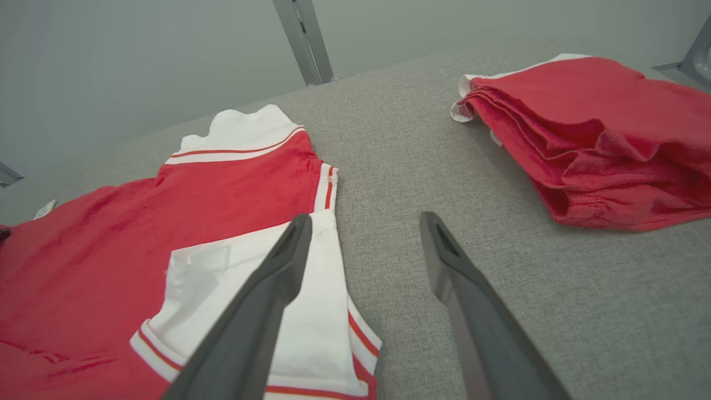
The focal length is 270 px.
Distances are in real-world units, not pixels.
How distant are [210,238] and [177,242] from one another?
0.033 m

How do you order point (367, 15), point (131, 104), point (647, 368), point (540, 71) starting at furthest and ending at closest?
point (131, 104) > point (367, 15) > point (540, 71) > point (647, 368)

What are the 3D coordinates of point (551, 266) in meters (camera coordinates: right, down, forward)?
(0.118, 0.041, 0.160)

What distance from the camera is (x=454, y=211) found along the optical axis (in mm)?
195

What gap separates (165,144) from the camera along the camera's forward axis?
0.366m

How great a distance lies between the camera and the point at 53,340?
0.197 m

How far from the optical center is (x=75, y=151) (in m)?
0.752

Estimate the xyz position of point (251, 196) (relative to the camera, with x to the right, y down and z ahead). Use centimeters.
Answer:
(-8.9, -0.2, 23.7)

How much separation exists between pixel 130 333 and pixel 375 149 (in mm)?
236

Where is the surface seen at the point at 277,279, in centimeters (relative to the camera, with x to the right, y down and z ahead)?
(-2.2, 2.3, 7.7)

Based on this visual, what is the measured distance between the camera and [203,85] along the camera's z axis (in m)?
0.651

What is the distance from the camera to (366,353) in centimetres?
14.0

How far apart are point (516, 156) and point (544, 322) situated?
0.330 ft

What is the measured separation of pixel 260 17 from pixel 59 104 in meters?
0.574

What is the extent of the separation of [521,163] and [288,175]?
0.179 metres

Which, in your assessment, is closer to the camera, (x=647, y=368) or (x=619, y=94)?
(x=647, y=368)

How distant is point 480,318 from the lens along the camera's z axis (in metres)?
0.065

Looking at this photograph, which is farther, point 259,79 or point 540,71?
point 259,79

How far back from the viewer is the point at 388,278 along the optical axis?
17.6cm

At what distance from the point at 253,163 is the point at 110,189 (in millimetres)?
167

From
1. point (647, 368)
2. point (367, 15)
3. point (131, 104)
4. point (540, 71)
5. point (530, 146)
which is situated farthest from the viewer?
point (131, 104)

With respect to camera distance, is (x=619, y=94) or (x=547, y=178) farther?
(x=619, y=94)

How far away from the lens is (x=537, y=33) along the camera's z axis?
2.029 feet
